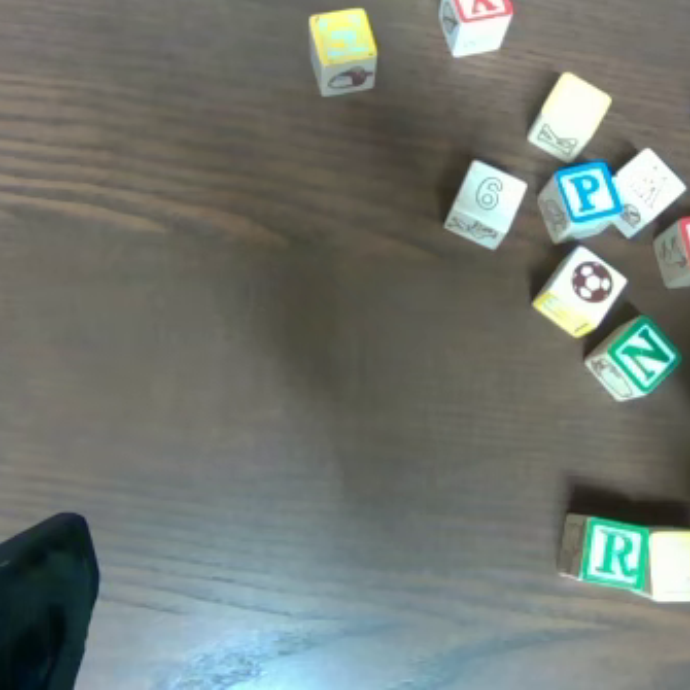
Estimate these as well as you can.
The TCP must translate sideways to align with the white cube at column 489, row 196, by 0.037 m to the right.
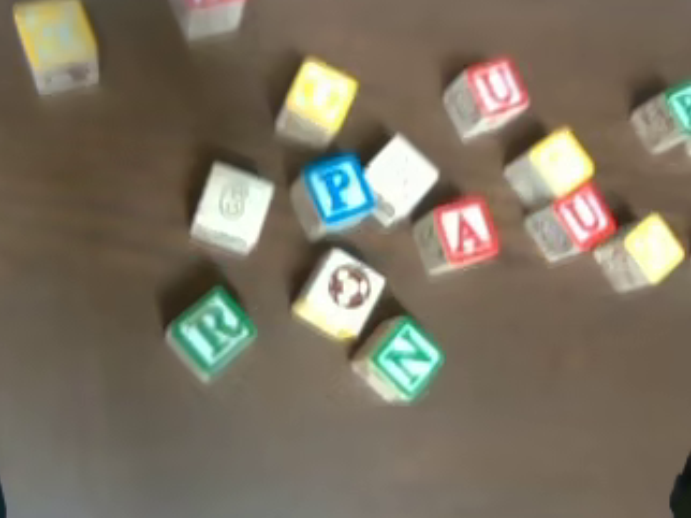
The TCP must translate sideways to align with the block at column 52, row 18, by 0.126 m to the left.
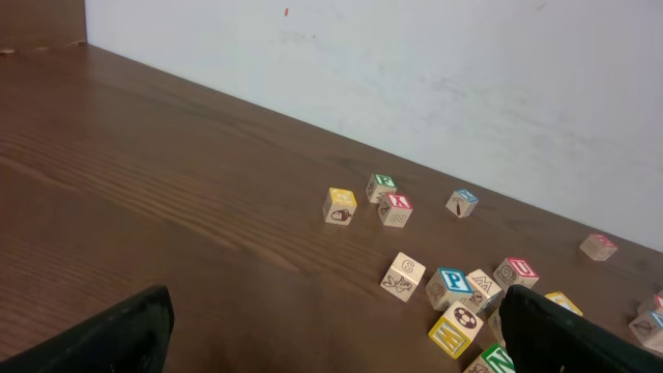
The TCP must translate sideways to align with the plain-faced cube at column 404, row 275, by 0.067 m to the right.
